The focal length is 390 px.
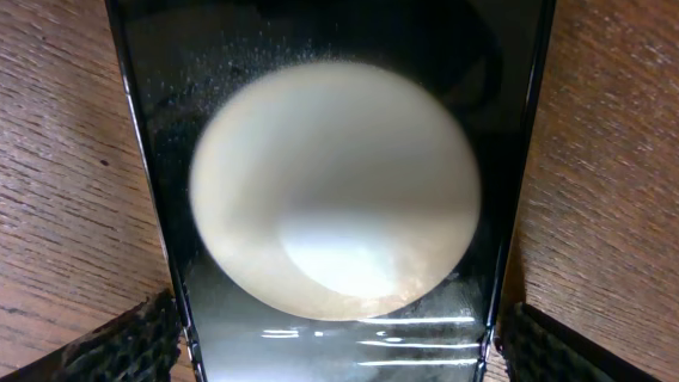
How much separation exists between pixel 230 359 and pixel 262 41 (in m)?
0.078

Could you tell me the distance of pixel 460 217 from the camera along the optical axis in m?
0.080

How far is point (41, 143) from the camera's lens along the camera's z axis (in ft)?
0.279

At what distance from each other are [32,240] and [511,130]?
113 millimetres

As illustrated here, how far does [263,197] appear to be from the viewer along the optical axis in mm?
78

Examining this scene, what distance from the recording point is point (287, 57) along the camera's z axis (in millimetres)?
69

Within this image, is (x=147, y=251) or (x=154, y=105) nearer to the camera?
(x=154, y=105)

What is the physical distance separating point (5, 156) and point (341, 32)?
7.9cm

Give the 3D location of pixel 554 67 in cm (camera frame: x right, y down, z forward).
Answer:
(4.2, -2.4, 7.5)

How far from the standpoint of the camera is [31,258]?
97 mm

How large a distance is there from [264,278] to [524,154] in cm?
6.1

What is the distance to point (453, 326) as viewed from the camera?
95mm

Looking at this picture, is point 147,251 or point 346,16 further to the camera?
point 147,251

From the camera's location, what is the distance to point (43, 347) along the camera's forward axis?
109mm

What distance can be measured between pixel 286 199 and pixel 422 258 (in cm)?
3.2

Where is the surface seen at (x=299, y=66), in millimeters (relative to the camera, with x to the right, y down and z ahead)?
(-7, -22, 69)

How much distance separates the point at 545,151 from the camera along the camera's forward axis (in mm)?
82

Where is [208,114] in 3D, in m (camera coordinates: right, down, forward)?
(-0.025, -0.015, 0.074)

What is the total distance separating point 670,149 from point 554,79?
3.2 cm

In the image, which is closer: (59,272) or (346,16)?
(346,16)

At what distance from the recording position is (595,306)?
9.9 cm
